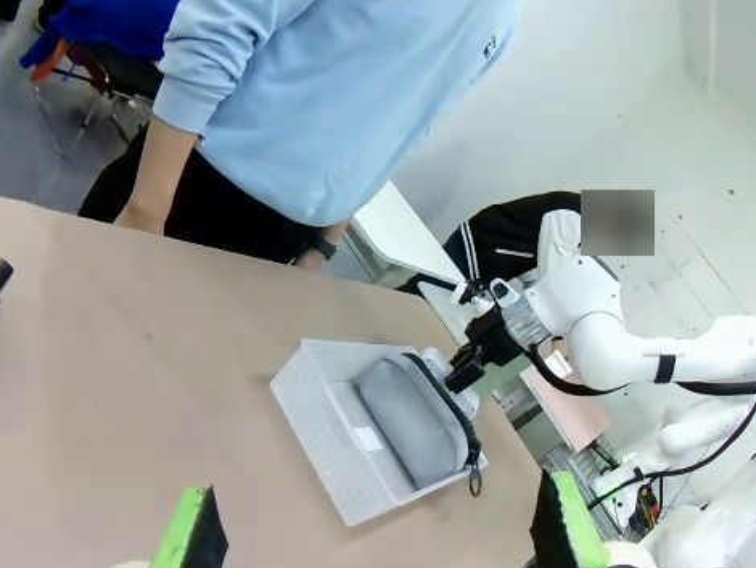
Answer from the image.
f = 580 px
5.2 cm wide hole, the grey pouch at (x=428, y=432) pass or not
no
